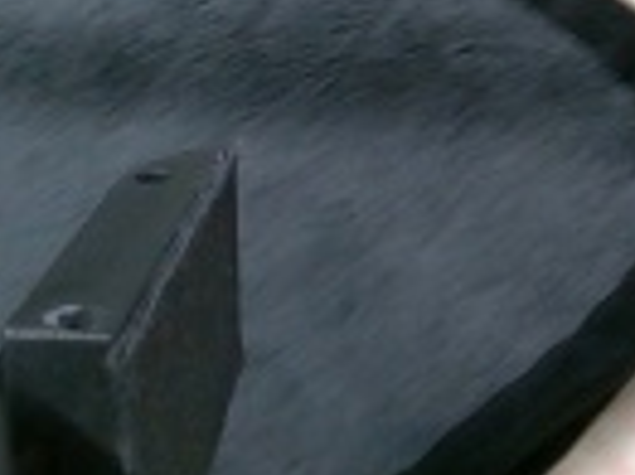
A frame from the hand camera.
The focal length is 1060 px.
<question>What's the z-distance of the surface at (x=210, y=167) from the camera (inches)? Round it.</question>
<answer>4</answer>
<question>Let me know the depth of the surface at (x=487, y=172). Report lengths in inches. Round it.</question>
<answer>6</answer>
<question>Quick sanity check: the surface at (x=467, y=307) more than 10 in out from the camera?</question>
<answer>no</answer>
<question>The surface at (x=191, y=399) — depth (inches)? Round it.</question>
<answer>3</answer>
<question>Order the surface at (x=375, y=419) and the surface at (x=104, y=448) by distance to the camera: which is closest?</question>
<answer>surface at (x=104, y=448)</answer>
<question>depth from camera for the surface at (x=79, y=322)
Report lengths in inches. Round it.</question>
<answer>3</answer>
